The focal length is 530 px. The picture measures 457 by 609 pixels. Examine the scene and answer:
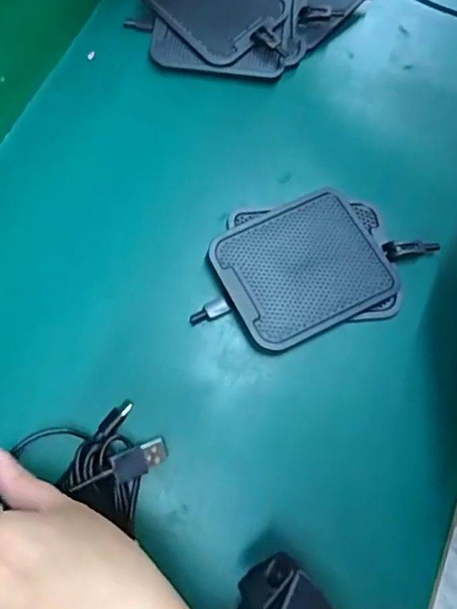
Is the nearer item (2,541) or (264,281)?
(2,541)

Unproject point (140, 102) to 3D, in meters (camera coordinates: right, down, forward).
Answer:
(-0.070, -0.162, 0.396)

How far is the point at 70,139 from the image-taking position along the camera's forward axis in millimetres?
388

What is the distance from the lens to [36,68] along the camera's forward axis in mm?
430

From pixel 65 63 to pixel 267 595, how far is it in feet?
1.16

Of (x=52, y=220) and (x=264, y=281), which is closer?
(x=264, y=281)

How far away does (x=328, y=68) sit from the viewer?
400 mm

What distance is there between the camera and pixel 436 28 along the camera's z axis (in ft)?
1.29

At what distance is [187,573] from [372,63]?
358 millimetres

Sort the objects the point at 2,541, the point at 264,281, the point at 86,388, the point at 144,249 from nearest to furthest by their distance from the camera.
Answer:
the point at 2,541 → the point at 264,281 → the point at 86,388 → the point at 144,249

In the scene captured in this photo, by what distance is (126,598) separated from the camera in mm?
227

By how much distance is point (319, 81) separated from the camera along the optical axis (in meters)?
0.41

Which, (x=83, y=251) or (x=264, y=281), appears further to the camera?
(x=83, y=251)

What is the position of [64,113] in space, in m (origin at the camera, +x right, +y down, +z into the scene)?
(-0.128, -0.150, 0.381)

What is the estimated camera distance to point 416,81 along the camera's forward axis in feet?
1.31

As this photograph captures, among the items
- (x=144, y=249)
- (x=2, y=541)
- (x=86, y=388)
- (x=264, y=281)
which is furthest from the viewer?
(x=144, y=249)

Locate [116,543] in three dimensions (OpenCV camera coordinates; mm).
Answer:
(-51, 100, 244)

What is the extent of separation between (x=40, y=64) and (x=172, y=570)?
1.309 feet

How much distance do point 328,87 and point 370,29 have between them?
53 mm

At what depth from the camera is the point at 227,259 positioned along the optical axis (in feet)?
1.10

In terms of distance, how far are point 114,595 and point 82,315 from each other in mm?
206

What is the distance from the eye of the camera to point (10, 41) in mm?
409
